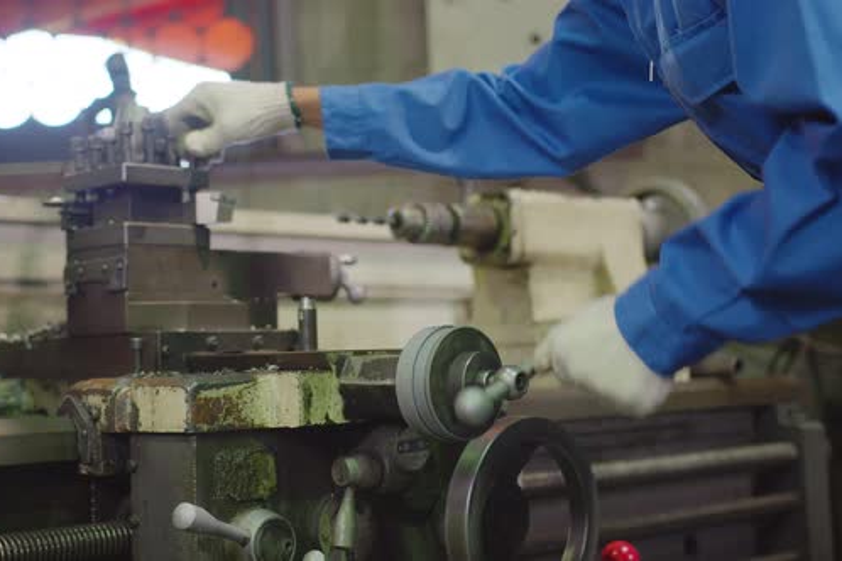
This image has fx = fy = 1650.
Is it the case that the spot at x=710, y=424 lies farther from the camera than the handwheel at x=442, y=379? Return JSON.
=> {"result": true}
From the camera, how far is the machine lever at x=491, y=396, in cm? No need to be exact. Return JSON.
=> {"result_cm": 152}
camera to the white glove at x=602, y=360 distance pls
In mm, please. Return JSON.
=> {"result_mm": 1625}
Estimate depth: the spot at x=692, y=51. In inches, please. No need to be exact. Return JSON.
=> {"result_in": 64}
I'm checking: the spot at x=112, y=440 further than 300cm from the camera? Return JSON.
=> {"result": false}
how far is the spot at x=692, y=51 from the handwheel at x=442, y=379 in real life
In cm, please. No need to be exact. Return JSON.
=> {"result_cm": 42}
